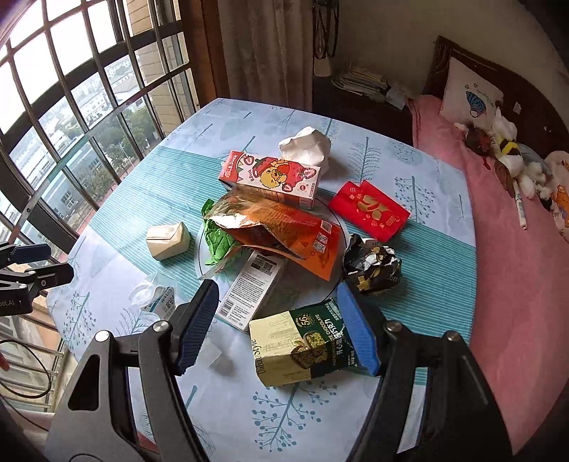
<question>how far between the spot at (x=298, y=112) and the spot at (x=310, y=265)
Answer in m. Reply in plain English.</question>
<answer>The distance from the spot at (x=298, y=112) to the spot at (x=310, y=265) is 0.390 m.</answer>
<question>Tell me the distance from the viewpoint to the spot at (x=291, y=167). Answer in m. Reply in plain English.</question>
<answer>The spot at (x=291, y=167) is at a depth of 0.287 m.</answer>
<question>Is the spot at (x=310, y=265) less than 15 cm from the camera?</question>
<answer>No.</answer>
